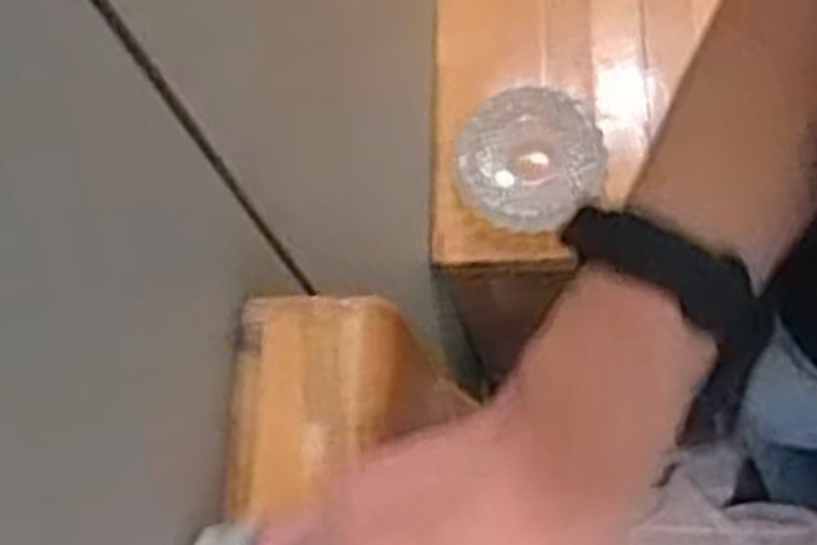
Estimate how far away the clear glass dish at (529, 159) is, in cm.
107.7
